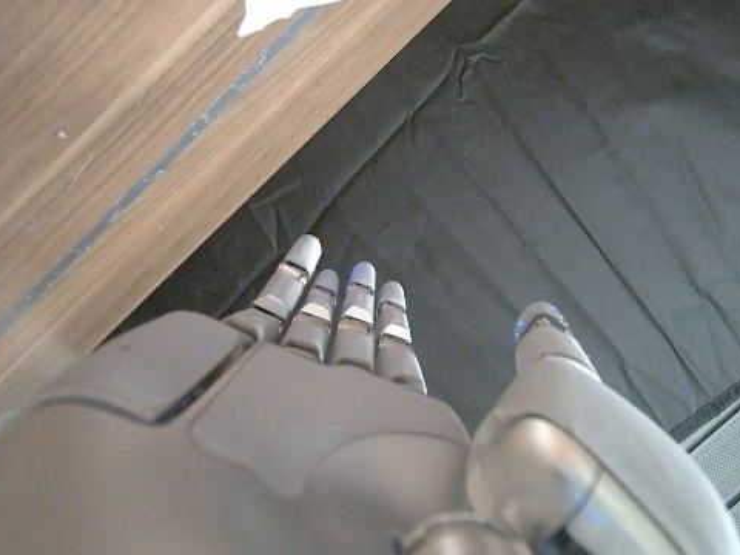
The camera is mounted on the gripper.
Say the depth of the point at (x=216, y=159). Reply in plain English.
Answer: About 0.376 metres from the camera.
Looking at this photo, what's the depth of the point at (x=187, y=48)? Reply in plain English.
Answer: The depth is 0.227 metres.
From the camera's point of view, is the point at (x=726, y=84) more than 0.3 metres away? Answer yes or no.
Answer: yes
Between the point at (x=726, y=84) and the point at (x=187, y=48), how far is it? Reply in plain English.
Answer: It comes to 0.780 metres.
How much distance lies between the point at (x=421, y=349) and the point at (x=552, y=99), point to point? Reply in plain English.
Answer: They're about 0.440 metres apart.
